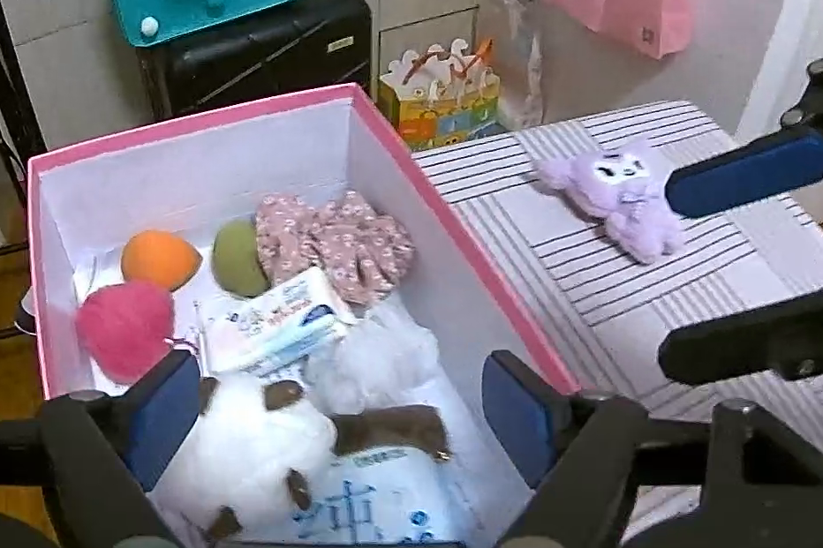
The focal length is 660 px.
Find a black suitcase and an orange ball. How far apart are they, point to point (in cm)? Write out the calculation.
Black suitcase: at (257, 54), depth: about 93.7 cm
Orange ball: at (160, 258), depth: about 39.8 cm
Difference in the image plane: about 25.6 cm
Depth difference = 93.7 - 39.8 = 53.9 cm
Straight-line distance = sqrt(difference in the image plane^2 + depth difference^2) = sqrt(25.6^2 + 53.9^2) = 59.7 cm
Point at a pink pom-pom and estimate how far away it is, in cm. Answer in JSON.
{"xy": [126, 329], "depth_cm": 35.3}
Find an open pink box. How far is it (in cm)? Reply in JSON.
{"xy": [497, 289], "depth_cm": 29.3}
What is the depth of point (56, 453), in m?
0.085
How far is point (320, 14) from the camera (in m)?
0.971
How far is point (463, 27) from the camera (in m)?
1.423
